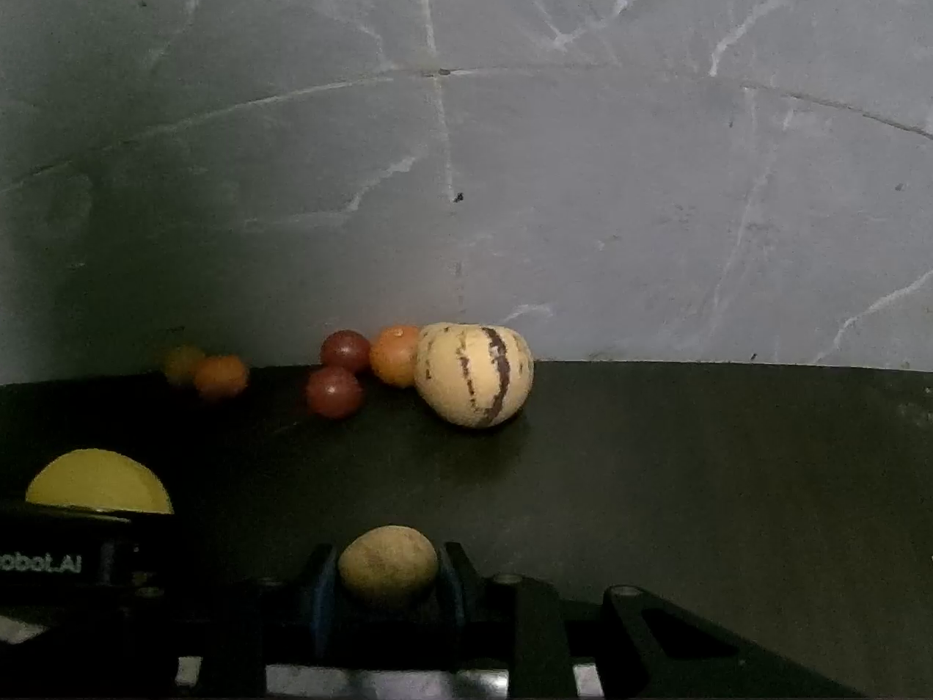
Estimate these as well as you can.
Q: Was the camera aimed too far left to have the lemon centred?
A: no
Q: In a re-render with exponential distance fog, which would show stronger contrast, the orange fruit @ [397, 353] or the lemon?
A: the lemon
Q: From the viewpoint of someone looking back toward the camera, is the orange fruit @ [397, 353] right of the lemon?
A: no
